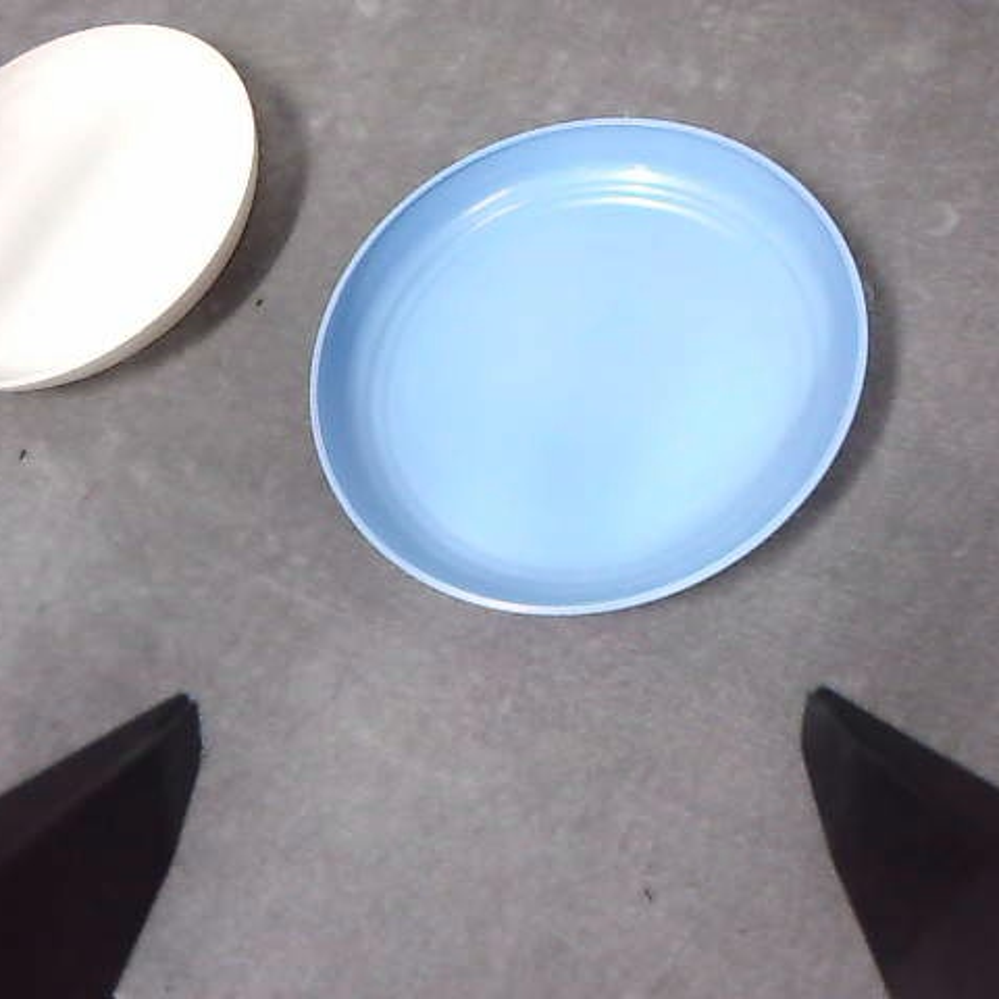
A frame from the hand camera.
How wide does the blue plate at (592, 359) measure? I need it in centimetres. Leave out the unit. 19.7
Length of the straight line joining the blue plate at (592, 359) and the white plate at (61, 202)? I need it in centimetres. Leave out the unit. 27.8
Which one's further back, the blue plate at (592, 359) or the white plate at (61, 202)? white plate
